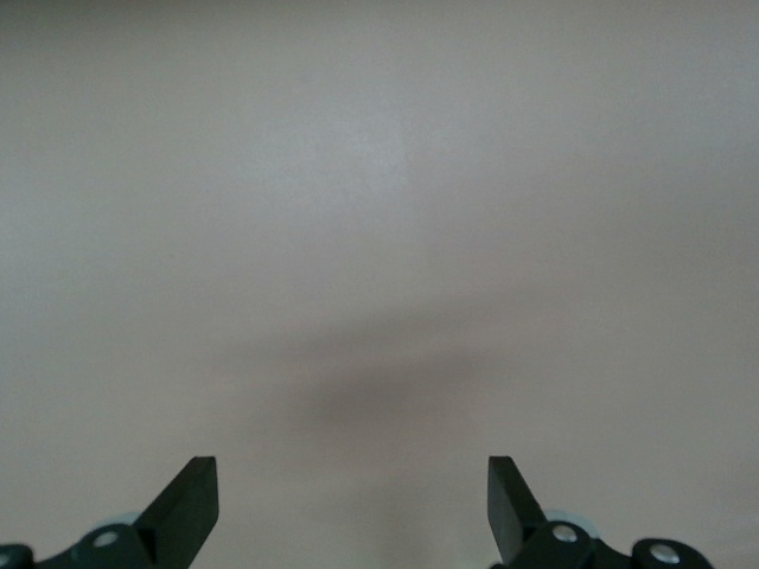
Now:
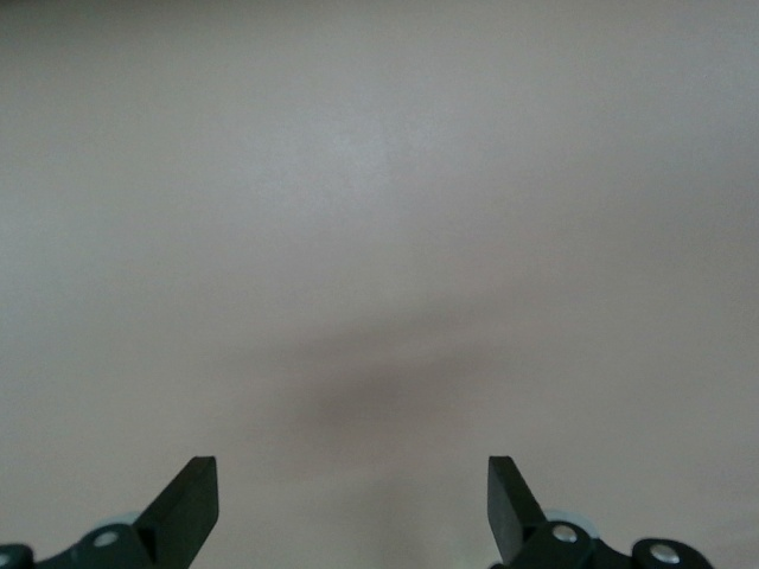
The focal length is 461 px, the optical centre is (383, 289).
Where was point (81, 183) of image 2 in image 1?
[97, 171]
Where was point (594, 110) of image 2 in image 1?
[613, 117]
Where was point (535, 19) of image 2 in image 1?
[558, 24]
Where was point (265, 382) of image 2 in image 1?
[274, 377]
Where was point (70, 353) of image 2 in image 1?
[80, 342]
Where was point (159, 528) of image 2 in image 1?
on the gripper
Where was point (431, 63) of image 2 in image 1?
[452, 64]
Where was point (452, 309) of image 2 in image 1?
[464, 311]
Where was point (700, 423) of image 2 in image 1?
[705, 433]
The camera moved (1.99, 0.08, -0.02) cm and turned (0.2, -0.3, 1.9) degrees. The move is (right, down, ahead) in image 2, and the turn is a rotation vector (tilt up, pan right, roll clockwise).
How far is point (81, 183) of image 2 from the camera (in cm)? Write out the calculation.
Match in image 1: (97, 171)
Lens distortion: small
With the camera's turn undone = (97, 171) rotated by (-0.2, 0.3, -1.9) degrees = (97, 183)
Disparity in x = 97 - 81 = 16 px
Pixels from centre = 97 - 383 = -286 px
Depth = (focal length · move right - pixels from centre · move ahead) / disparity = (461 · 1.99 - (-286) · (-0.02)) / 16 = (917.39 - 5.72) / 16 = 911.67 / 16 = 57.0 cm
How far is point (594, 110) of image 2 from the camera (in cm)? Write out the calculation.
Match in image 1: (613, 117)
Lens distortion: small
With the camera's turn undone = (613, 117) rotated by (-0.2, 0.3, -1.9) degrees = (610, 111)
Disparity in x = 610 - 594 = 16 px
Pixels from centre = 610 - 383 = 227 px
Depth = (focal length · move right - pixels from centre · move ahead) / disparity = (461 · 1.99 - 227 · (-0.02)) / 16 = (917.39 - (-4.54)) / 16 = 921.93 / 16 = 57.6 cm
